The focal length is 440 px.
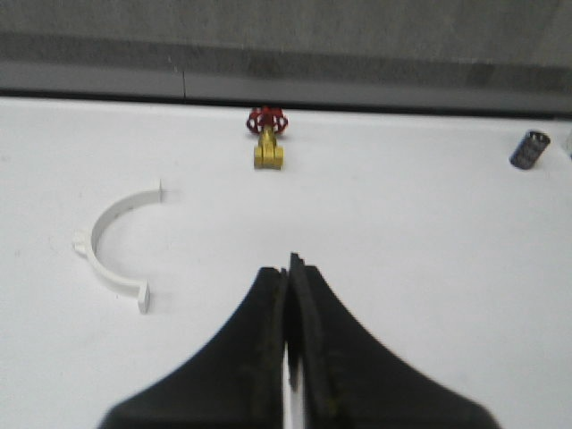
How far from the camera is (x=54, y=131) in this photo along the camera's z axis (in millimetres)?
524

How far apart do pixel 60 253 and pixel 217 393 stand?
40.4 centimetres

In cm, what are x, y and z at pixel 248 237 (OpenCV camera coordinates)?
(-3.9, 4.3, 44.5)

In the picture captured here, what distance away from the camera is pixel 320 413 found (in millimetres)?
64

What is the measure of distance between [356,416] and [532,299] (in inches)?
17.25

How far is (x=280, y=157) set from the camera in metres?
0.505

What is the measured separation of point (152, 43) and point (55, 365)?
1.177 ft

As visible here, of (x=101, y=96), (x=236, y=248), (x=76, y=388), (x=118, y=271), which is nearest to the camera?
(x=76, y=388)

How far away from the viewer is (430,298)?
0.414 metres

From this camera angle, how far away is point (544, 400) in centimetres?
35.9

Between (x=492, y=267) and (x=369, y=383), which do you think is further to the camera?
(x=492, y=267)

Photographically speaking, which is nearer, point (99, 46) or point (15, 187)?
point (15, 187)

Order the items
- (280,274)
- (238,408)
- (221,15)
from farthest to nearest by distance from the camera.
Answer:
1. (221,15)
2. (280,274)
3. (238,408)

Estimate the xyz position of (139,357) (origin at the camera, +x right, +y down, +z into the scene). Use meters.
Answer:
(-0.118, 0.131, 0.354)

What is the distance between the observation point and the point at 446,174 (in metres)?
0.539

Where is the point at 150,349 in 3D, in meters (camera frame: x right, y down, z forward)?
(-0.111, 0.126, 0.359)

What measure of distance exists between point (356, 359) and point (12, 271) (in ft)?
1.355

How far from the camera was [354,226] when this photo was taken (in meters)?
0.468

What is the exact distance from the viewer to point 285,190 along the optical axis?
19.50 inches

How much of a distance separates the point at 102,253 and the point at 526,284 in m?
0.414

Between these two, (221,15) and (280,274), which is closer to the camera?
(280,274)

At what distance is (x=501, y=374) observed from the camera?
371 millimetres

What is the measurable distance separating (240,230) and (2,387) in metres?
0.232
